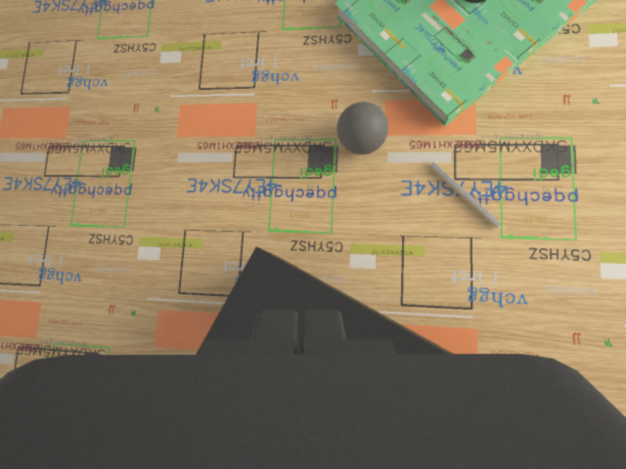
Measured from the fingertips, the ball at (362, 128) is 22.8 cm away.
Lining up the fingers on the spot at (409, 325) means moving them 8.7 cm right and 10.5 cm down.
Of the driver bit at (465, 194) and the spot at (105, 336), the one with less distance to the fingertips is the driver bit at (465, 194).
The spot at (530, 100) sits 32.2 cm from the gripper's fingertips.
